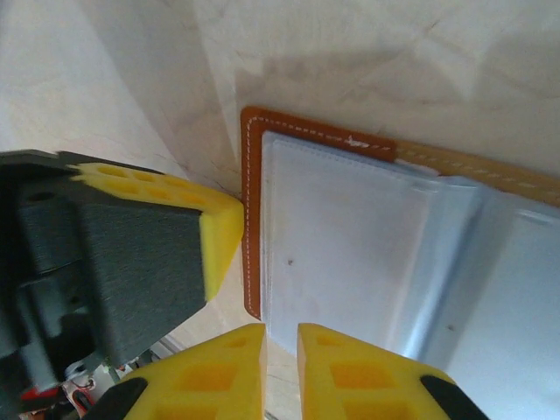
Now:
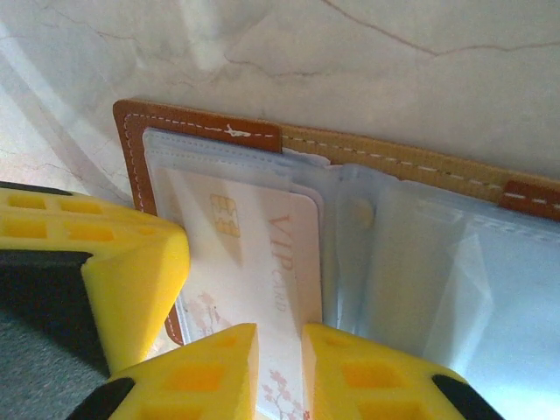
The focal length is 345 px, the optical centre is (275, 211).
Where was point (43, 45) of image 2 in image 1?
[179, 58]
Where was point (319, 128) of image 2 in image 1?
[432, 145]
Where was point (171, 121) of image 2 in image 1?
[294, 127]
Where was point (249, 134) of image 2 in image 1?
[368, 145]
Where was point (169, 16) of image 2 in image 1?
[309, 46]
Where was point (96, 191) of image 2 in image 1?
[199, 179]
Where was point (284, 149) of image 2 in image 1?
[398, 159]
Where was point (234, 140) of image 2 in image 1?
[350, 148]
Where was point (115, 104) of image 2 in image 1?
[243, 109]
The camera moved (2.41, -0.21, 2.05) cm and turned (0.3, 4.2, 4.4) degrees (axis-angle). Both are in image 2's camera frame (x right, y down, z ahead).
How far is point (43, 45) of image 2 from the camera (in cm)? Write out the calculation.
Match in image 1: (179, 58)
Lens distortion: small
Corrected for the turn = (179, 58) rotated by (-0.3, -4.2, -4.4) degrees = (140, 65)
Parallax in x = 140 − 43 = 97 px
Pixels from centre = 140 − 275 = -135 px
Depth = (focal length × move right − pixels from centre × move ahead) / parallax = (345 × 2.41 − (-135) × 2.05) / 97 = (831.45 − (-276.75)) / 97 = 1108.2 / 97 = 11.4 cm
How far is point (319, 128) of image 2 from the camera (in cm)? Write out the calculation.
Match in image 1: (432, 145)
Lens distortion: small
Corrected for the turn = (432, 145) rotated by (-0.3, -4.2, -4.4) degrees = (397, 138)
Parallax in x = 397 − 319 = 78 px
Pixels from centre = 397 − 275 = 122 px
Depth = (focal length × move right − pixels from centre × move ahead) / parallax = (345 × 2.41 − 122 × 2.05) / 78 = (831.45 − 250.1) / 78 = 581.35 / 78 = 7.5 cm
